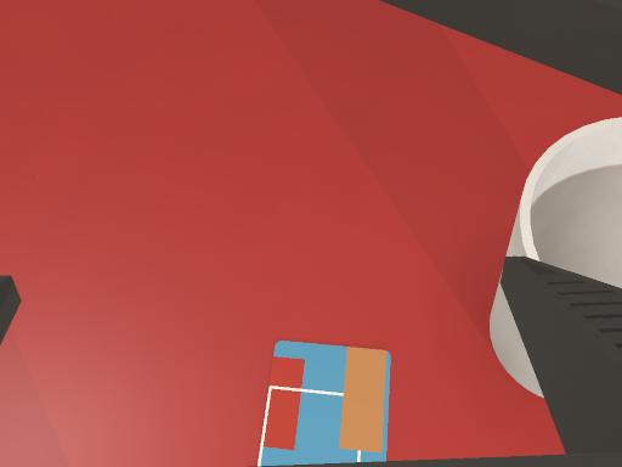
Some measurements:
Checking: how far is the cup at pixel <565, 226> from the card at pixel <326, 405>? 13 cm
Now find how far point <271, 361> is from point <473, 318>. 10 cm
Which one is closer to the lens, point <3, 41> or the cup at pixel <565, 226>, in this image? the cup at pixel <565, 226>
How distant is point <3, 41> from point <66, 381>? 25 cm
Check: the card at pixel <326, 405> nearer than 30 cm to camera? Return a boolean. true
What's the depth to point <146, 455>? 22 cm
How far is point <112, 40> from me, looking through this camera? 35 cm
